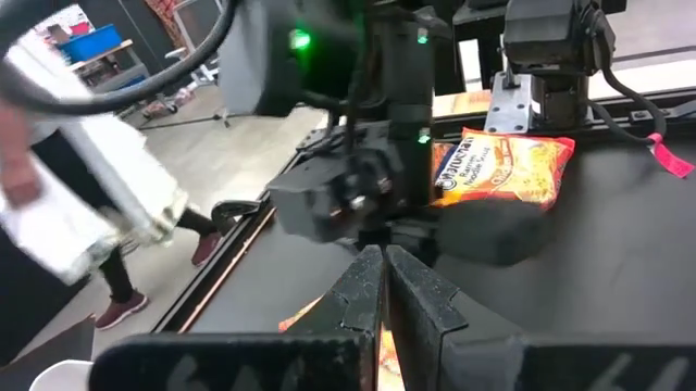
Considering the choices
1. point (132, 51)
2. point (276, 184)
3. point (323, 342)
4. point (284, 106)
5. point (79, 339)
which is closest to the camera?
point (323, 342)

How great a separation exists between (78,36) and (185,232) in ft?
10.557

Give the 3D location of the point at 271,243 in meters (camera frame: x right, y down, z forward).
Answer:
(-0.100, 0.057, 0.443)

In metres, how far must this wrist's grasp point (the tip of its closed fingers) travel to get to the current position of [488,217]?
0.086

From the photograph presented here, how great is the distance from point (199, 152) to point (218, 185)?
0.877 meters

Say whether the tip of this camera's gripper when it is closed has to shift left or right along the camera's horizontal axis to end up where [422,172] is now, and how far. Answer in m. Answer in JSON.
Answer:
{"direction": "right", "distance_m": 0.035}

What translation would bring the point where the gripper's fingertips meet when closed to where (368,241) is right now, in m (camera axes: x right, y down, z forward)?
(0.001, 0.010, 0.130)

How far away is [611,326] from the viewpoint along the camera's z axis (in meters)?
0.239

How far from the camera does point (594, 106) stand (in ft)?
1.243

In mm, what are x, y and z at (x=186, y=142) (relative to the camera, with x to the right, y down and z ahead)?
(-1747, -594, 3724)

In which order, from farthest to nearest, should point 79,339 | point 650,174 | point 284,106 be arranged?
point 79,339 > point 650,174 > point 284,106

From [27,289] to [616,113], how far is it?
2696mm

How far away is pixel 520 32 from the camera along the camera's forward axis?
0.340 meters

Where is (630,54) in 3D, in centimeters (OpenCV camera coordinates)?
(178.2, -92.0, 222.4)

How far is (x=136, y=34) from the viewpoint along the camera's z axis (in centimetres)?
435.2

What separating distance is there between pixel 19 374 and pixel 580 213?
8.294 ft

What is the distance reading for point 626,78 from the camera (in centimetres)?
45.5

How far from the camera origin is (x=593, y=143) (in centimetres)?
38.3

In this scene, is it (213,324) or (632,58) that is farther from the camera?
(632,58)

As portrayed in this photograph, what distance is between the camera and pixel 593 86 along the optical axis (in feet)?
1.480

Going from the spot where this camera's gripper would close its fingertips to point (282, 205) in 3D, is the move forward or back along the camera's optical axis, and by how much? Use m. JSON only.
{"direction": "forward", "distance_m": 0.088}

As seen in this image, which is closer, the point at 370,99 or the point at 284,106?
the point at 284,106

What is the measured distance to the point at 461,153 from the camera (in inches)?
15.45

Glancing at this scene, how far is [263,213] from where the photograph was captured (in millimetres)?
488

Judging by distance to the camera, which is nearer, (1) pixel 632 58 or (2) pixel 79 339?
(2) pixel 79 339

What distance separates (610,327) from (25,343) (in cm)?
272.2

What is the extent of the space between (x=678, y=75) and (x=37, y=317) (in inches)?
110.95
